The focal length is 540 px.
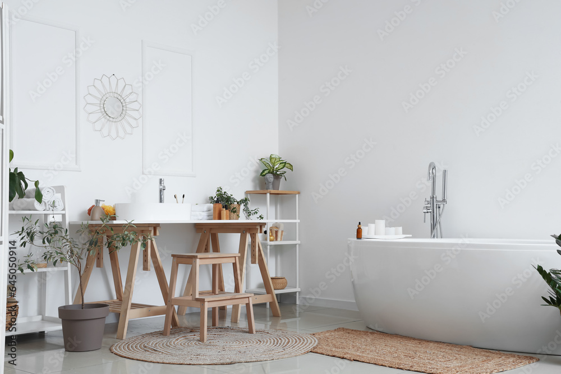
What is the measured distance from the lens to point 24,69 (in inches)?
144

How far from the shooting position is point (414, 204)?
416cm

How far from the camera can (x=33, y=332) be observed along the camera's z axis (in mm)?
3258

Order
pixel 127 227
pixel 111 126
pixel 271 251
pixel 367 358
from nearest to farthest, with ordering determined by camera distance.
pixel 367 358
pixel 127 227
pixel 111 126
pixel 271 251

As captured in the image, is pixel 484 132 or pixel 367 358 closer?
pixel 367 358

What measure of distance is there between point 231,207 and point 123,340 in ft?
4.66

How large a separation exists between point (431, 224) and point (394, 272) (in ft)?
2.75

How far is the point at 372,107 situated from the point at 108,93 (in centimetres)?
210

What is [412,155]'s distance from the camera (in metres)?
4.23

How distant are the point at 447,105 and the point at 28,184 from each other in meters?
2.98

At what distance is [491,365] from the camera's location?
2.64 m

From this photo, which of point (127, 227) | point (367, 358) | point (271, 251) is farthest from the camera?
point (271, 251)

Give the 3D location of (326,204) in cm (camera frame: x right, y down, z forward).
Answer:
(41, 16, 481)

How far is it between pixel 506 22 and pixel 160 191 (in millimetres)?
2789

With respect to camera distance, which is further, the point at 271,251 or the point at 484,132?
the point at 271,251

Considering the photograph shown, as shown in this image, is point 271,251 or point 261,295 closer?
point 261,295

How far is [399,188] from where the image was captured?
428 cm

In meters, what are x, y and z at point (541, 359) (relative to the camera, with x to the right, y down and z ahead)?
(1.34, 0.89, 2.79)

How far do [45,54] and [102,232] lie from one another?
131 cm

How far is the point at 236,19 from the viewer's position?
16.4ft

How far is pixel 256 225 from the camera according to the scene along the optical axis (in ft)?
13.5

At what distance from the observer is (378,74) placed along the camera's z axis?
449 cm

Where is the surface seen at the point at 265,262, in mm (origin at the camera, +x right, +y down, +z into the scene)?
(-115, 585, 4203)
